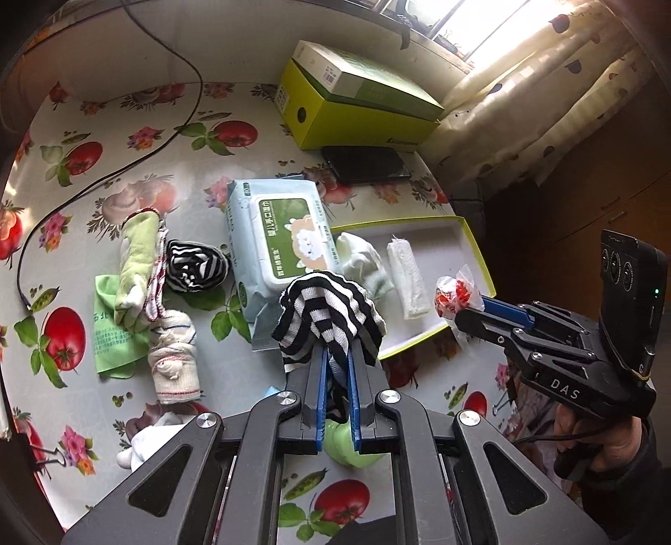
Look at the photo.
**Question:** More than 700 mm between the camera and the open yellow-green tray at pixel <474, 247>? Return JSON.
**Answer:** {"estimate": false}

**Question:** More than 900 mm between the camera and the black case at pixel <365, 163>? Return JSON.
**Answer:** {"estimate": false}

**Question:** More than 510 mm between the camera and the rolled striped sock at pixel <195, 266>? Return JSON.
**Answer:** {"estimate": false}

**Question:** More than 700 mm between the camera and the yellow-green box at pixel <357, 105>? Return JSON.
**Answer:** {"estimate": false}

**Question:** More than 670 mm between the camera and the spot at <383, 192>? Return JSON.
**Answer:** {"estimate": false}

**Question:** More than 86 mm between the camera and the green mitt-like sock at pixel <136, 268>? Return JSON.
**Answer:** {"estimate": true}

